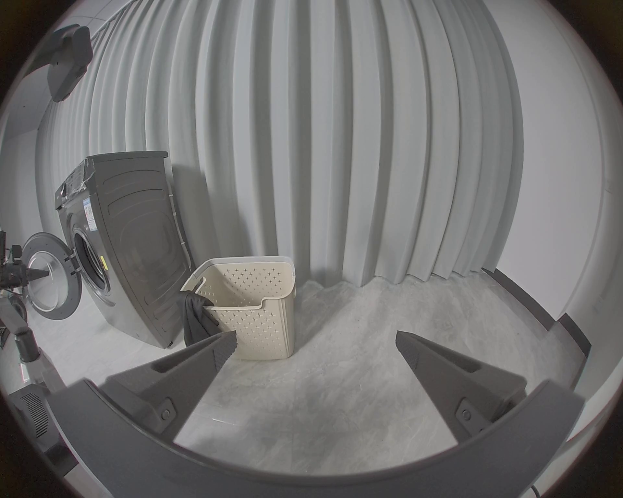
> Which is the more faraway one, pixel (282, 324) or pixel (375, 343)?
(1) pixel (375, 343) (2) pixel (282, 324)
1
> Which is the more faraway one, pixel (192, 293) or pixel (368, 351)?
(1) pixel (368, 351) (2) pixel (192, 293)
1
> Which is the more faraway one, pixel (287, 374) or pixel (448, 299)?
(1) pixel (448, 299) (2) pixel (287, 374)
1
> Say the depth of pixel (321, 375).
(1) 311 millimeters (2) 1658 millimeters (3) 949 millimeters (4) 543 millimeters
4
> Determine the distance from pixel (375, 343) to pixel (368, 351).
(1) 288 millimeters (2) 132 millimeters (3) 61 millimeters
3
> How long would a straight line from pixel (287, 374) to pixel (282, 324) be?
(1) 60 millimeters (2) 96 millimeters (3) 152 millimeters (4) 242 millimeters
4
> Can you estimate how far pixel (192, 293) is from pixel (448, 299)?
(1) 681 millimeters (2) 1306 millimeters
2
